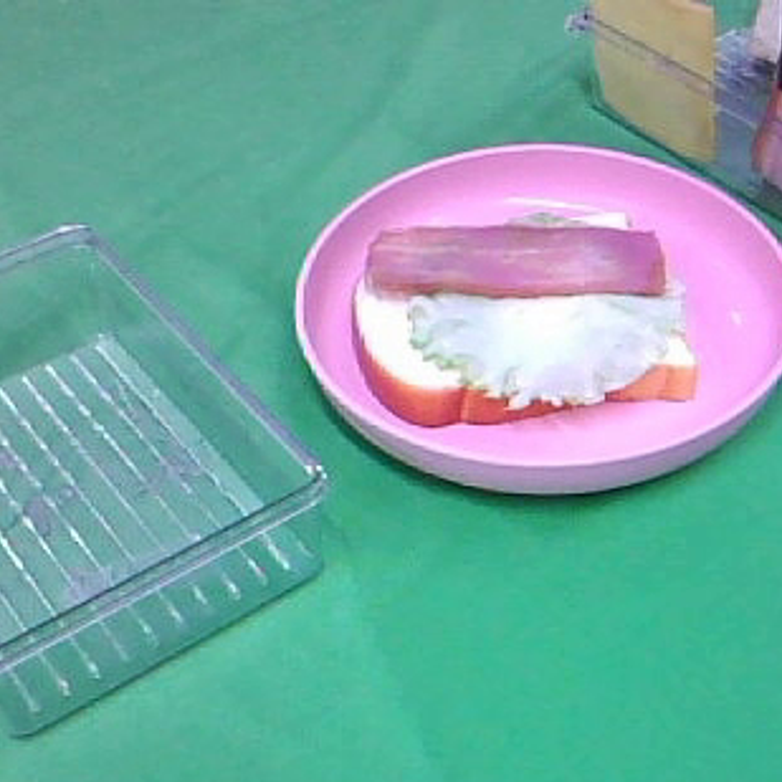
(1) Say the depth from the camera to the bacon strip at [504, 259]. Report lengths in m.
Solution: about 0.534 m
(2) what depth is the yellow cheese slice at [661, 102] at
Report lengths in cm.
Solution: about 62.8 cm
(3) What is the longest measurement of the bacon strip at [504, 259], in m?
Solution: about 0.126 m
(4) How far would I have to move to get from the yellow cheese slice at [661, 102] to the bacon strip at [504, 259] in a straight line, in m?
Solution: about 0.158 m
